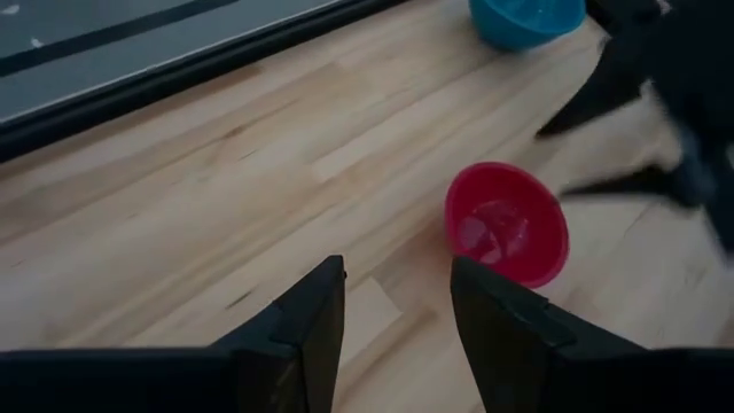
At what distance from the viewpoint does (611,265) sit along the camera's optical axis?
1.310 feet

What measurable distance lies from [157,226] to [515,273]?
31.6cm

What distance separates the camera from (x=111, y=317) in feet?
0.911

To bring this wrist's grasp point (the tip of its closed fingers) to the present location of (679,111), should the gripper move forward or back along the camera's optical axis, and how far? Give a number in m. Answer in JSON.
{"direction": "forward", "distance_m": 0.064}

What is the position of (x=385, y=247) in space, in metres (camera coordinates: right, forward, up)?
(0.015, 0.350, -0.035)

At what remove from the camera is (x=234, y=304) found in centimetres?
30.0

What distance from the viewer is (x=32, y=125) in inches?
12.15

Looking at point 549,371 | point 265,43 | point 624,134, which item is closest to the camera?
point 549,371

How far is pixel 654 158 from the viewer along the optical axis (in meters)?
0.482

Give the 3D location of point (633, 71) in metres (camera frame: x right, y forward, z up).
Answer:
(0.166, 0.231, 0.087)

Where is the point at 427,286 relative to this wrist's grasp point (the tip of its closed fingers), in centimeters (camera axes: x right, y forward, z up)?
(4.3, 23.3, -5.1)

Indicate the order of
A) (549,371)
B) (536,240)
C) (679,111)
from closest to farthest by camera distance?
(549,371), (679,111), (536,240)

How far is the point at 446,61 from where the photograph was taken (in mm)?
467

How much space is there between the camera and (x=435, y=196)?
38.4 centimetres

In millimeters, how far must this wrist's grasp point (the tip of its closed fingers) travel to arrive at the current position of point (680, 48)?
184

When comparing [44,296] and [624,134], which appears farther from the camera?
[624,134]

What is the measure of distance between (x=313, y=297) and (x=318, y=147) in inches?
12.32

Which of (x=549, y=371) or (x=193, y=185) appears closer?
(x=549, y=371)

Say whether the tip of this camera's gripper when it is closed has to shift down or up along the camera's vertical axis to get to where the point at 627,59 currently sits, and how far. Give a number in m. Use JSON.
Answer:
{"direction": "up", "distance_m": 0.113}

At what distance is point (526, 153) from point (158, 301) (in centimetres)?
40.5

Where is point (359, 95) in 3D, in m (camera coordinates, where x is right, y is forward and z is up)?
(-0.011, 0.414, 0.127)

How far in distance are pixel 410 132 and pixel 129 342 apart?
0.320 meters

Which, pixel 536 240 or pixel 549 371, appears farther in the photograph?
pixel 536 240

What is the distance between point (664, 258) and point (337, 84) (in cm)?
42.1

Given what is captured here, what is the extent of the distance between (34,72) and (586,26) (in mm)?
696

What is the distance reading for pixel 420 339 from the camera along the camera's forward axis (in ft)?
1.058

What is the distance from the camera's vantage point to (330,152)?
0.377 meters
